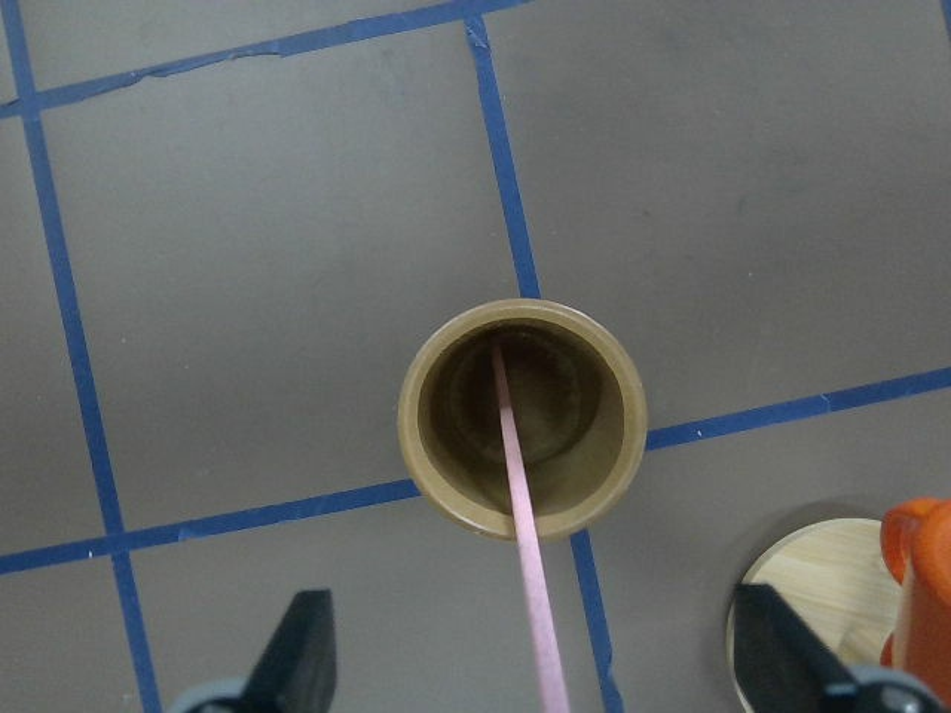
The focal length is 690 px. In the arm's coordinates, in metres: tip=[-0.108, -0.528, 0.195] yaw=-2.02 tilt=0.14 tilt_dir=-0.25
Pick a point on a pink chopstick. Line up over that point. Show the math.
Pink chopstick: pixel (523, 550)
Where the gripper would land: (524, 560)
Error right in the picture ≈ 0.000 m
Error up in the picture ≈ 0.001 m
Picture right, in the arm's axes = (cos(yaw), sin(yaw)) = (cos(-2.02), sin(-2.02)) = (-0.434, -0.901)
Picture up, in the arm's axes = (-sin(yaw), cos(yaw)) = (0.901, -0.434)
Move = error right * picture right + error up * picture up = 0.000 * (-0.434, -0.901) + 0.001 * (0.901, -0.434) = (0.001, 0.000) m
Goal = tip + move = (-0.108, -0.528) + (0.001, 0.000) = (-0.107, -0.528) m
Distance to move = sqrt(0.001^2 + 0.000^2) = 0.001 m
Already lined up (within 0.02 m)? 0.001 < 0.02, so yes
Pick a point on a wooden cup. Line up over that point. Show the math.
Wooden cup: pixel (416, 431)
Where the gripper would land: (524, 560)
Error right in the picture ≈ -0.034 m
Error up in the picture ≈ 0.037 m
Picture right, in the arm's axes = (cos(yaw), sin(yaw)) = (cos(-2.02), sin(-2.02)) = (-0.434, -0.901)
Picture up, in the arm's axes = (-sin(yaw), cos(yaw)) = (0.901, -0.434)
Move = error right * picture right + error up * picture up = -0.034 * (-0.434, -0.901) + 0.037 * (0.901, -0.434) = (0.048, 0.015) m
Goal = tip + move = (-0.108, -0.528) + (0.048, 0.015) = (-0.060, -0.513) m
Distance to move = sqrt(0.048^2 + 0.015^2) = 0.050 m
Already lined up (within 0.02 m)? 0.050 >= 0.02, so no
